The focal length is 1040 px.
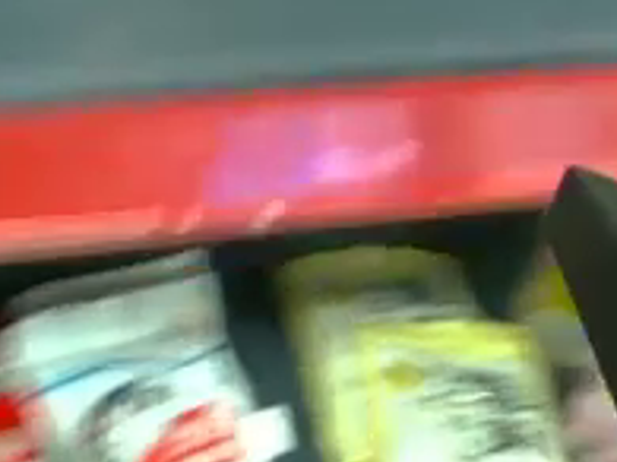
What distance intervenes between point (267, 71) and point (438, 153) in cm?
6.0

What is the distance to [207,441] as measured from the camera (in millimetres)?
663

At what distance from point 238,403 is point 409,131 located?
0.393m

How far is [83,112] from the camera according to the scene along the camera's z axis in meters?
0.297

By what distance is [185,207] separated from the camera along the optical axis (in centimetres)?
31.4

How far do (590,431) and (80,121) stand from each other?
0.537 m

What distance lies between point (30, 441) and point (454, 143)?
1.314ft

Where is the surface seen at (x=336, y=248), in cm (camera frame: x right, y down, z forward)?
(2.0, 1.4, 83.6)

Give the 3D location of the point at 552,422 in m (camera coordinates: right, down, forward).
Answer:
(0.160, 0.131, 0.756)

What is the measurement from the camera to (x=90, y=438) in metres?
0.645

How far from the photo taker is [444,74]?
333mm

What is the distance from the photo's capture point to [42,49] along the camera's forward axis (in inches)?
12.25

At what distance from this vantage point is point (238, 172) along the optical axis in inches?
12.45

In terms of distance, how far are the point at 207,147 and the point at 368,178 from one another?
0.052 metres

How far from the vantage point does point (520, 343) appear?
798mm

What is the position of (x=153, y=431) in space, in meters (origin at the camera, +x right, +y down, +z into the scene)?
(-0.098, 0.128, 0.657)

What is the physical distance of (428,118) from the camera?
1.082 ft

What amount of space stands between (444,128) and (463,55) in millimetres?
23
